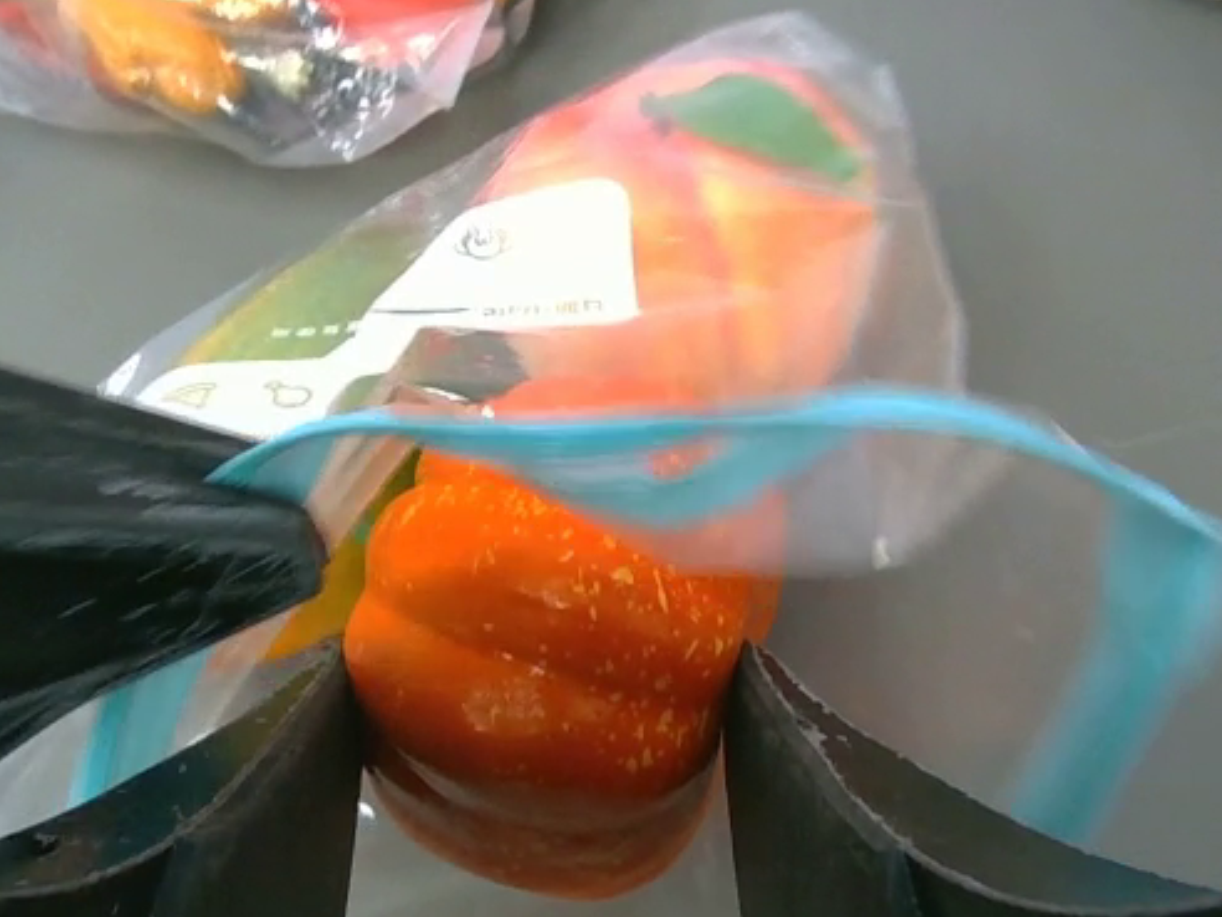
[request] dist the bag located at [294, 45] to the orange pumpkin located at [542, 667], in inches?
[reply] About 8.3 in
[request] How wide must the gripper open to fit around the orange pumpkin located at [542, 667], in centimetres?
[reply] About 5.0 cm
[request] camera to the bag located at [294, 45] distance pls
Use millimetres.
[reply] About 254 mm
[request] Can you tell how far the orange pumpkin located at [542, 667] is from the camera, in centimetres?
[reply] About 11.7 cm
